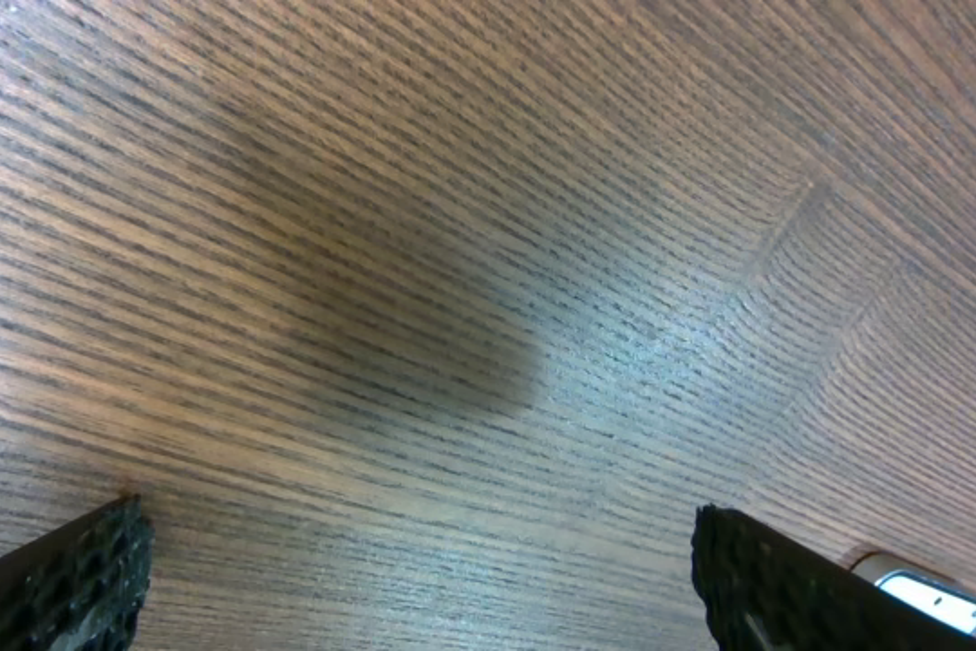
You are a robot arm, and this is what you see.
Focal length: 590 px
forward distance from the fingertips along the gripper's axis to the phone:
0.052 m.
pre-approach gripper alignment for the phone:
0.149 m to the right; 0.075 m down.
